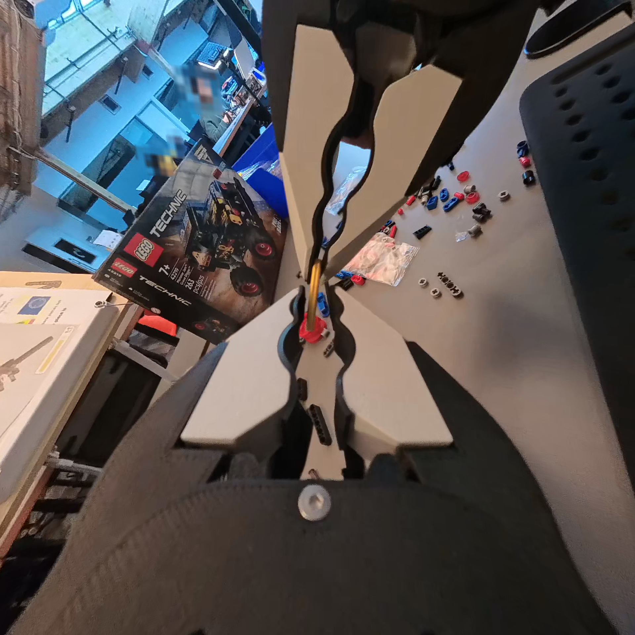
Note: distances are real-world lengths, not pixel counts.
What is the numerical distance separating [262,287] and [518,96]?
1.189 ft

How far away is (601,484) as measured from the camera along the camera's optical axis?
12.2 centimetres

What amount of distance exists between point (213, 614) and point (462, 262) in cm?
24.8

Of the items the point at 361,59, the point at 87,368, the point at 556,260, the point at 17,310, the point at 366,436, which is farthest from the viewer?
the point at 17,310

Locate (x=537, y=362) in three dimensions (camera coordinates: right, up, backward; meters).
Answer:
(0.131, -0.027, -0.159)

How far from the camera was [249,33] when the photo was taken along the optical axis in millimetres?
1127

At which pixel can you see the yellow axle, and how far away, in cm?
(313, 299), 13.9 cm

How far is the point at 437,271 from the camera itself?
238mm

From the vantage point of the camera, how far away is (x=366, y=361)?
0.086 m

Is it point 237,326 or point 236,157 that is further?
point 236,157

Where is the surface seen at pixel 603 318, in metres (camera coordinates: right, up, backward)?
(0.148, -0.001, -0.138)

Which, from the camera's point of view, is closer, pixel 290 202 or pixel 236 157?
pixel 290 202

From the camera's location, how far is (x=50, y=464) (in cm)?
26.6

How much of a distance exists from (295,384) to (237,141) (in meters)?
3.057

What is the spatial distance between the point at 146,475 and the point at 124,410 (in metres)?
1.483

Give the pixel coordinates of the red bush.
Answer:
(316, 336)

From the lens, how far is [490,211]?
22.4cm

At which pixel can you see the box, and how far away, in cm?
(202,247), 33.9 cm

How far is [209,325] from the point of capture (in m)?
0.350

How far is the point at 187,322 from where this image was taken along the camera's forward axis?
34.5 centimetres
